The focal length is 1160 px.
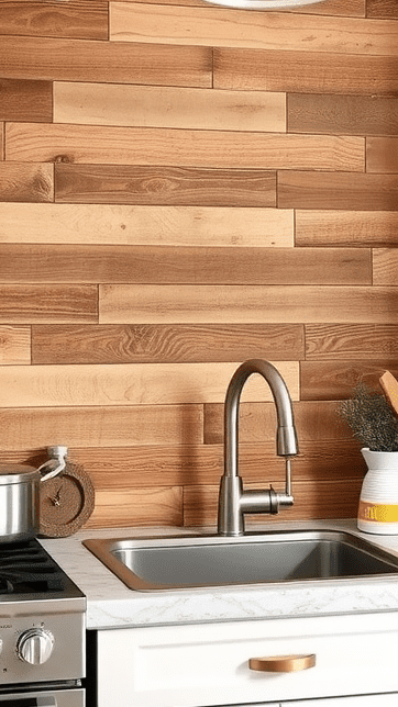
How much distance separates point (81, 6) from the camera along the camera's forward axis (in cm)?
258

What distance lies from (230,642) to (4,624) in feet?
1.30

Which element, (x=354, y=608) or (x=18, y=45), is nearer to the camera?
(x=354, y=608)

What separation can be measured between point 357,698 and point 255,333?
3.02ft

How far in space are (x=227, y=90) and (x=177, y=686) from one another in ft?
4.44

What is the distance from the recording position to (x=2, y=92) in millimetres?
2534

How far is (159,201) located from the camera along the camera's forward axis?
2622 millimetres

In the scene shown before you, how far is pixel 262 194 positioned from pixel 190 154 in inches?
7.5

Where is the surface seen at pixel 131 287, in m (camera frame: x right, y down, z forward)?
(-0.15, -0.15, 2.61)

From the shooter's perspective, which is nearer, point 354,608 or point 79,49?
point 354,608

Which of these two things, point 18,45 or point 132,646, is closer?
point 132,646

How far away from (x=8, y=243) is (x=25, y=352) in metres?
0.24

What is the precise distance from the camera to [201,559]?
2482mm

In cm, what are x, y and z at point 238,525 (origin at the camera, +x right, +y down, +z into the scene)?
(8, 37, 249)

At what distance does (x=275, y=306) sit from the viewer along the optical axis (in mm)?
2696

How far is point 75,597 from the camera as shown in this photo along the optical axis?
1909mm

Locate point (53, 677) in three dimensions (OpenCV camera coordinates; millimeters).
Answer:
(-237, 530, 1901)

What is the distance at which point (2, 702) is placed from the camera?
189cm

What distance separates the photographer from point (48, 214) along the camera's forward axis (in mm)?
2558

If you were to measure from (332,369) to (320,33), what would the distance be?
2.58 feet

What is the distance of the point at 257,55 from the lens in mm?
2673
